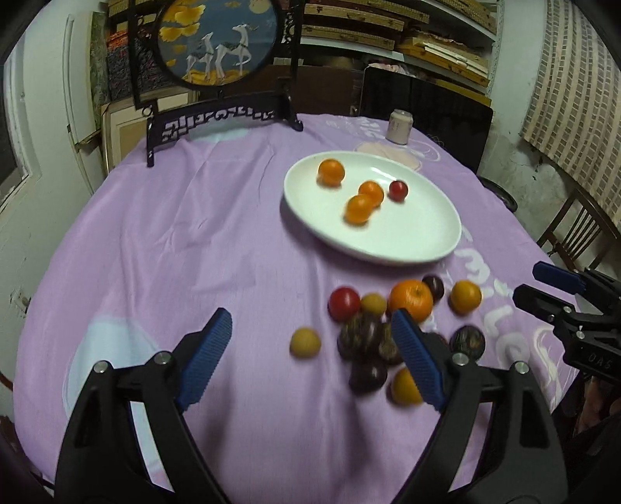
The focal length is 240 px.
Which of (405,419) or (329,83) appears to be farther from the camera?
(329,83)

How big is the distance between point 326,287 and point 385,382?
0.358 feet

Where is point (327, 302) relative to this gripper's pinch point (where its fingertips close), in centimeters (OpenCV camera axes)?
(1.6, 1.9, 9.1)

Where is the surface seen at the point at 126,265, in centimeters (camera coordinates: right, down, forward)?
(-21.4, 2.3, 21.7)

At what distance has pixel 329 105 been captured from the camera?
112.3 centimetres

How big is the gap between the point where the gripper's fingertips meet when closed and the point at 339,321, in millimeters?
84

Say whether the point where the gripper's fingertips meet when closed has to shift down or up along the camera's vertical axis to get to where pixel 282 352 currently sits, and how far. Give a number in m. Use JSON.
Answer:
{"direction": "down", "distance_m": 0.054}

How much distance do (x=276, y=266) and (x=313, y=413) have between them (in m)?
0.149

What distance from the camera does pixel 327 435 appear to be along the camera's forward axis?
0.134 meters

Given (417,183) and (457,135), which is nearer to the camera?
(417,183)

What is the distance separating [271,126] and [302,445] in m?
0.654

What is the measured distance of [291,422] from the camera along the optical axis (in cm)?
14.0

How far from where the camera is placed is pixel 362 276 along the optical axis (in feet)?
0.821

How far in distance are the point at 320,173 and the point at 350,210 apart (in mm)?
91

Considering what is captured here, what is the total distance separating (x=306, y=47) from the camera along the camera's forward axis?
3.119 feet

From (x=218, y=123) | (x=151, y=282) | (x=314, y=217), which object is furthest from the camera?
(x=218, y=123)

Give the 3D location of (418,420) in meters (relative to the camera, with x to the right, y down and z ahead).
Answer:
(0.089, 0.143, 0.142)

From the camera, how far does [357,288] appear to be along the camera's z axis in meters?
0.239

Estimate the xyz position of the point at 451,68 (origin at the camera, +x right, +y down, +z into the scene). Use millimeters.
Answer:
(848, -1073, 943)

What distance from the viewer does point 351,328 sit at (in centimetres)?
17.8

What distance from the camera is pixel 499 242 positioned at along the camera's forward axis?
1.035ft

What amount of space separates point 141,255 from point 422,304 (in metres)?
0.307

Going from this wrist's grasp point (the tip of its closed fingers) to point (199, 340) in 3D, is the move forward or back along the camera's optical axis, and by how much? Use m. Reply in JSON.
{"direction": "back", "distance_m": 0.047}

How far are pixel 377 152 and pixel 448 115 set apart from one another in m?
1.104

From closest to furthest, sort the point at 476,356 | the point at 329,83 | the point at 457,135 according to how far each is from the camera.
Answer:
the point at 476,356 < the point at 329,83 < the point at 457,135

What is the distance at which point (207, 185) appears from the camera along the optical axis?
0.339 metres

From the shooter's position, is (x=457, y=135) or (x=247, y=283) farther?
(x=457, y=135)
